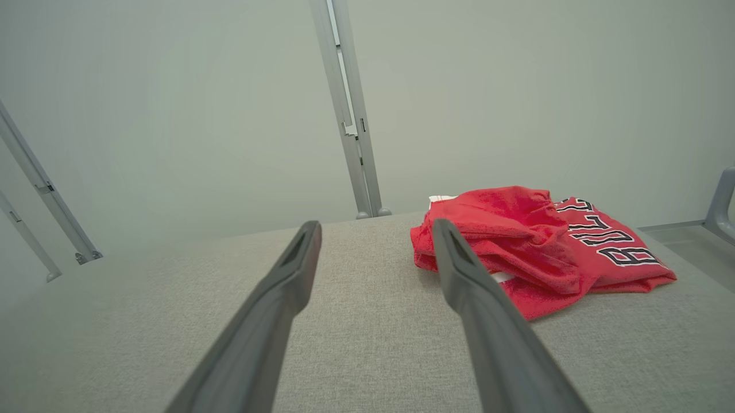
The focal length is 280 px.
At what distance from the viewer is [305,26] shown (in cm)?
64.7

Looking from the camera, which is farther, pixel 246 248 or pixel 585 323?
pixel 246 248

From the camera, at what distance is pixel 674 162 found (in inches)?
28.32

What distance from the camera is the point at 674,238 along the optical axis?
0.770 m

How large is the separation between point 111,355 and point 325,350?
0.262m

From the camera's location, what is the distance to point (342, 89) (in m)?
0.703

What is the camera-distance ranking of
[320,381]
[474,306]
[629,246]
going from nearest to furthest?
1. [474,306]
2. [320,381]
3. [629,246]

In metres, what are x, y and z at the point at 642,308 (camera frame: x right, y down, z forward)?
(0.250, 0.095, 0.250)

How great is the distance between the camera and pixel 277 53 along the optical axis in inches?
26.61

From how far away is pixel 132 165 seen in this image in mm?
828

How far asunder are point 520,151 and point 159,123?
97.4 centimetres

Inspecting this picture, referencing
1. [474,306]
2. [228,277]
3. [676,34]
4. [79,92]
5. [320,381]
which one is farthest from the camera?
[79,92]

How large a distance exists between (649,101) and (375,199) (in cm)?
72.2

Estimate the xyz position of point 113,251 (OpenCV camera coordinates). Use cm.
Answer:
(-90.7, 16.5, 97.8)

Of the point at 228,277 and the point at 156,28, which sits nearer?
the point at 228,277

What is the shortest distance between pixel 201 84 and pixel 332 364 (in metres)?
0.757

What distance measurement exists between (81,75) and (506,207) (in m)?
1.072

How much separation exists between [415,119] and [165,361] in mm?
669

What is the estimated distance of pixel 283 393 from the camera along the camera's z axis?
244 mm

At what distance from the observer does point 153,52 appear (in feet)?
2.258

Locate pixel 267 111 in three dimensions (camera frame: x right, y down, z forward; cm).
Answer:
(-26.2, -24.4, 73.6)

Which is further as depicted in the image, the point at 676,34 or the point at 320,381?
the point at 676,34

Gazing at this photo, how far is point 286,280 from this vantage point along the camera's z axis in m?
0.084
